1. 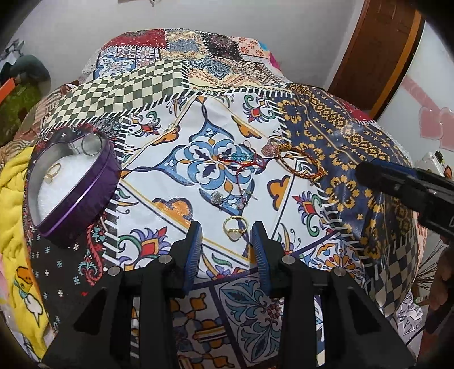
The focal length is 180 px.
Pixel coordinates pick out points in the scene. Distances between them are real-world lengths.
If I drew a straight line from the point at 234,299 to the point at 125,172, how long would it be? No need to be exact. About 14 centimeters, straight-line.
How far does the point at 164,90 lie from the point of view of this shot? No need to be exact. Roughly 19 centimeters.
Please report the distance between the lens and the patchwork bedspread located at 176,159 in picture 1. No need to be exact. Somewhere near 16 centimeters.
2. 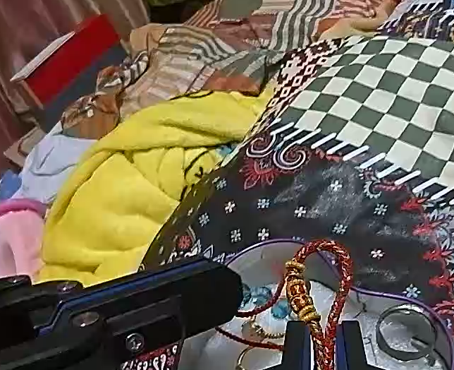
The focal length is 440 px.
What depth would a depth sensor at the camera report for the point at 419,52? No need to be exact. The point at 419,52 sits about 24 centimeters away.
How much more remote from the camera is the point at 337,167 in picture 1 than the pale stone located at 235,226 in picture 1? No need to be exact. Depth difference is 5 centimeters.
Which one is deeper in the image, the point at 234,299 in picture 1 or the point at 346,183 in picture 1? The point at 346,183 in picture 1.
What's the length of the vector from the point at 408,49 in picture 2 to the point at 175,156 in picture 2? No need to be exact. 22 centimeters
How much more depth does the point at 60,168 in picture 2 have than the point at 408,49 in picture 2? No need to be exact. Depth difference is 42 centimeters.
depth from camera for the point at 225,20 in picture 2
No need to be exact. Estimated at 94 centimeters.
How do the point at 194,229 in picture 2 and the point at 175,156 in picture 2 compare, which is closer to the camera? It looks like the point at 194,229 in picture 2 is nearer.
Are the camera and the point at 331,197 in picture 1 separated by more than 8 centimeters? Yes
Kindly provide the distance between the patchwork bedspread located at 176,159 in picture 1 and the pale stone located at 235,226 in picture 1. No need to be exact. Just about 8 centimeters.
